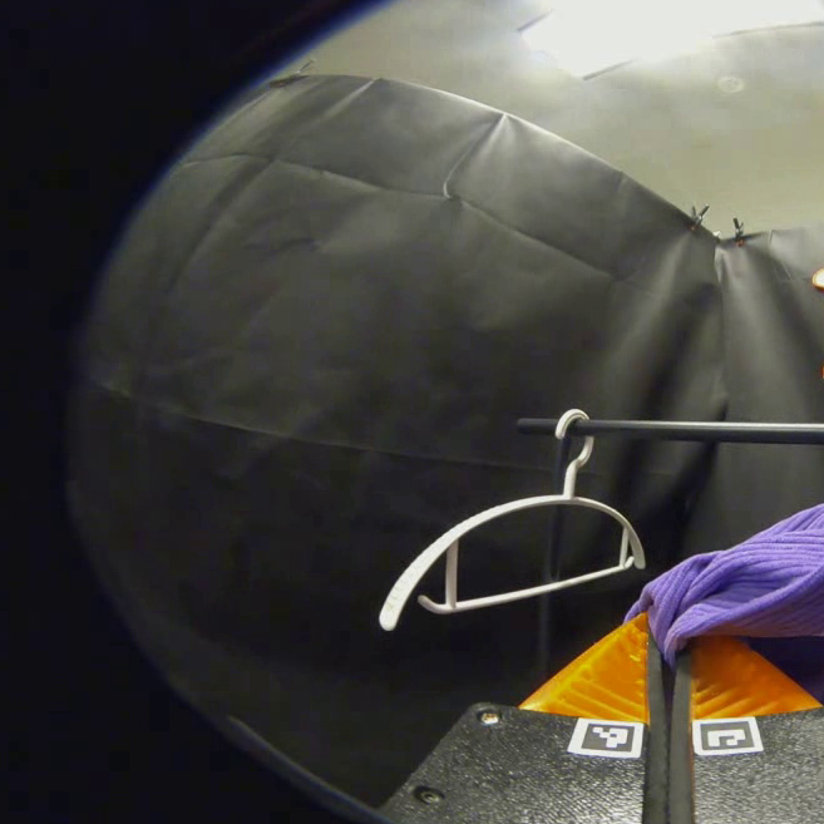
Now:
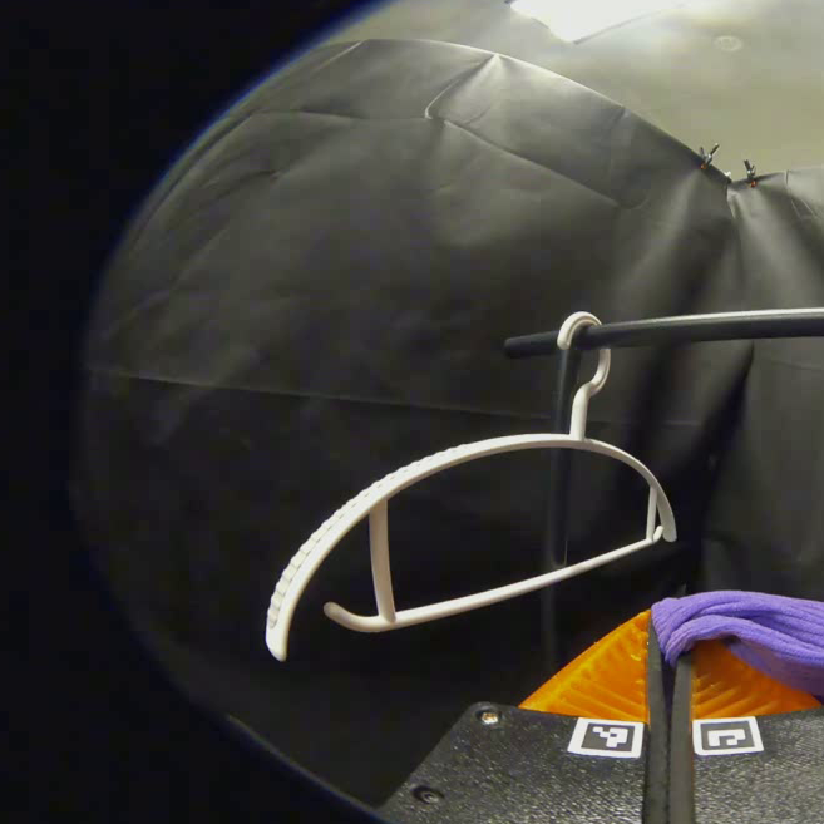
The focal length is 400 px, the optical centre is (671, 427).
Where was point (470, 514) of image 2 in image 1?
[485, 542]
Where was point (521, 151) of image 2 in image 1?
[528, 229]
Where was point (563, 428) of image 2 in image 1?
[559, 488]
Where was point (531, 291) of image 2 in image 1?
[534, 371]
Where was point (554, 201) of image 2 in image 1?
[557, 280]
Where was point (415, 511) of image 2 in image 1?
hidden
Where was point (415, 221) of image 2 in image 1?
[443, 306]
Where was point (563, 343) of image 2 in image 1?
[559, 433]
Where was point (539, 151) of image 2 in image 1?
[544, 228]
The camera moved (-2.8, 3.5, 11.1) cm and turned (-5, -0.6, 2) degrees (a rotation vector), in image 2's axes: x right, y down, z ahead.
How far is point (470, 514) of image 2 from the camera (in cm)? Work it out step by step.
Match in image 1: (485, 542)
Lens distortion: too large to triangulate
Depth by eye ≈ 32.6 cm
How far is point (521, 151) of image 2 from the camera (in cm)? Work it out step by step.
Match in image 1: (528, 229)
Lens distortion: too large to triangulate
Depth by eye ≈ 37.3 cm
